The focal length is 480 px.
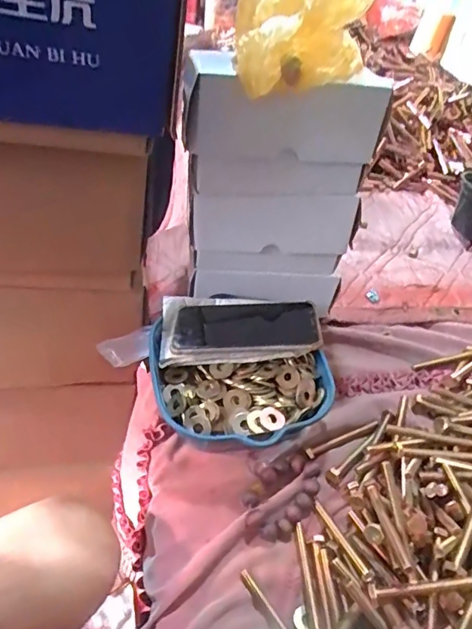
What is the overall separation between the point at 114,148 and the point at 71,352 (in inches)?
11.94

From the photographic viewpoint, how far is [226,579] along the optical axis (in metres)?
0.420

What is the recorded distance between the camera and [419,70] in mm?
1145

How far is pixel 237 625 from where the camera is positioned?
1.307 ft

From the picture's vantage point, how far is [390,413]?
0.561 metres

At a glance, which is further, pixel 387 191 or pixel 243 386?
pixel 387 191

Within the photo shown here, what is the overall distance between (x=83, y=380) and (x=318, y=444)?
323mm

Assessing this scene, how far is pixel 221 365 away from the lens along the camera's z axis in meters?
0.511

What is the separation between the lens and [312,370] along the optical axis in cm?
53.0

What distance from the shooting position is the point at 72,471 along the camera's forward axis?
2.534ft

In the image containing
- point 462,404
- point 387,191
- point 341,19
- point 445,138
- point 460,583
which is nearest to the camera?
point 460,583

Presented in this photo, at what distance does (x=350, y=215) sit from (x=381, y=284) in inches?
9.74

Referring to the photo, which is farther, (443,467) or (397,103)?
(397,103)

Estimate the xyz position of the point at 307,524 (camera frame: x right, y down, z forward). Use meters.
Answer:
(0.069, 0.205, 0.464)

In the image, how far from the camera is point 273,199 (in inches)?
20.00

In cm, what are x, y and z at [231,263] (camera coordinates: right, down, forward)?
(-0.6, -5.8, 55.5)

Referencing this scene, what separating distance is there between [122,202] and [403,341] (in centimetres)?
41.9

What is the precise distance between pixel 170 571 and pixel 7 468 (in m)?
0.429

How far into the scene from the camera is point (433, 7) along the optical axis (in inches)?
65.88

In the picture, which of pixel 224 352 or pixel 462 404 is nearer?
pixel 224 352

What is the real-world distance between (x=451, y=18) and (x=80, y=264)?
1699 mm

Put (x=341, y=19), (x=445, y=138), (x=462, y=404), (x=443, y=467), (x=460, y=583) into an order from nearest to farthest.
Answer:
(x=460, y=583), (x=341, y=19), (x=443, y=467), (x=462, y=404), (x=445, y=138)

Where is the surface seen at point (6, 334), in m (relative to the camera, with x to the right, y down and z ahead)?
(-0.273, 0.024, 0.567)
